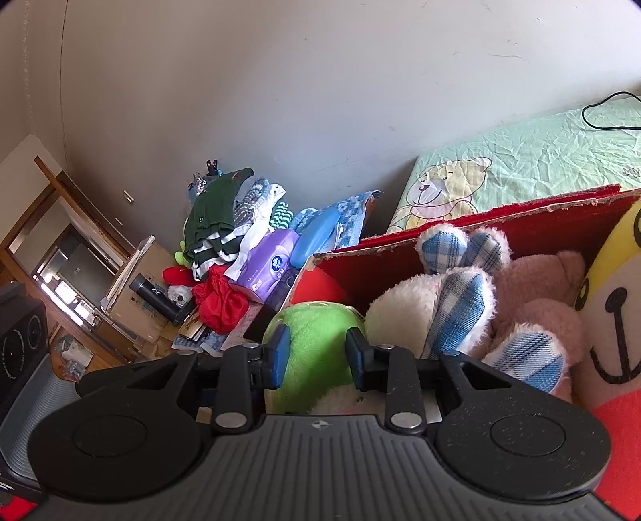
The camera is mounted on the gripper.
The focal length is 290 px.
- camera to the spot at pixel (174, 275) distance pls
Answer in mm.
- 918 mm
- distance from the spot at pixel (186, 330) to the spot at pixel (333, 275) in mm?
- 599 mm
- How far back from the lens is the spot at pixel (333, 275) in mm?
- 262 mm
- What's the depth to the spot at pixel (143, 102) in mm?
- 798 mm
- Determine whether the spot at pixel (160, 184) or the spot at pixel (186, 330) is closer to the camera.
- The spot at pixel (186, 330)
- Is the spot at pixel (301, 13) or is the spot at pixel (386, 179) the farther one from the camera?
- The spot at pixel (386, 179)
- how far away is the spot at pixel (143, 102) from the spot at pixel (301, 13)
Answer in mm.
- 686 mm
